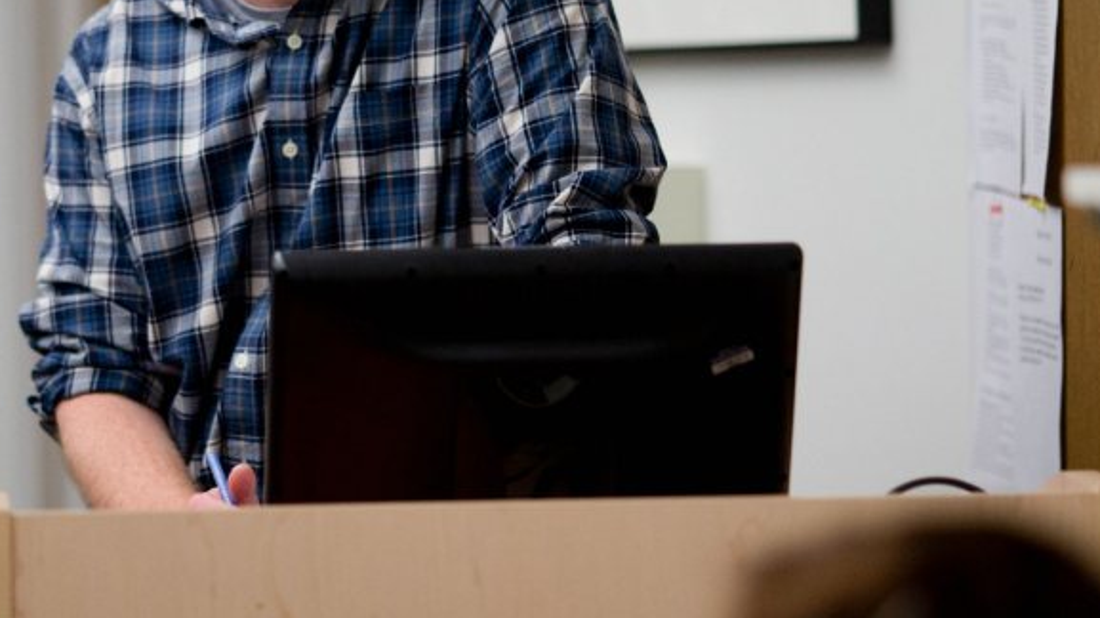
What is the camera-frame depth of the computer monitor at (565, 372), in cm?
420.9
